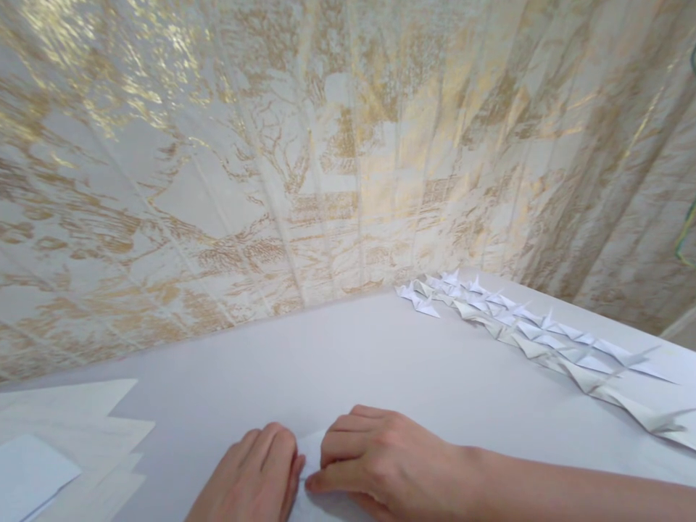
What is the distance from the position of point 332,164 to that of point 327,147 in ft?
0.086

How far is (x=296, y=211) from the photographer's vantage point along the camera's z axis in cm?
34.7

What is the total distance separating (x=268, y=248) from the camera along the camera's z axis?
365 mm

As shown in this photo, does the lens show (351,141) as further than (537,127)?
No

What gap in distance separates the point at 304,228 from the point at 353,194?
105 mm

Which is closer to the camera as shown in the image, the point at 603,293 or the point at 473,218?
the point at 473,218

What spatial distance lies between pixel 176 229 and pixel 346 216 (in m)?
0.229

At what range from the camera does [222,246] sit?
33.9 centimetres

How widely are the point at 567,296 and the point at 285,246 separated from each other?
1.086 meters

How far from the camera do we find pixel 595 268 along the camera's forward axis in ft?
2.326

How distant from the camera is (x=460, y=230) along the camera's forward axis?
54.7cm

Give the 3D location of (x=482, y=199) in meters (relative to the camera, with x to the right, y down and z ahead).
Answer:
(0.321, -0.194, 0.517)

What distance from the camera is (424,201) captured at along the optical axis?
43.3cm

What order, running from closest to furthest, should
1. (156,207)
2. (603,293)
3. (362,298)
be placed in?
(156,207), (362,298), (603,293)

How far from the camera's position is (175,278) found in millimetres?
345

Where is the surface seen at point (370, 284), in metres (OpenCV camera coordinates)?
(0.055, 0.075, 0.528)

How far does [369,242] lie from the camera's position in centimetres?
43.7

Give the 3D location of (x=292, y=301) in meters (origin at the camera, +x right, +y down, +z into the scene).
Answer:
(-0.108, 0.108, 0.463)

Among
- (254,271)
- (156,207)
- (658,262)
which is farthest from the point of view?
(658,262)

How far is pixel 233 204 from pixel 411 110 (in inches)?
11.74

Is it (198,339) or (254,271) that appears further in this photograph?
(198,339)

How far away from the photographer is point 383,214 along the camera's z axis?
40.6cm

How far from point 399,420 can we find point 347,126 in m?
0.444
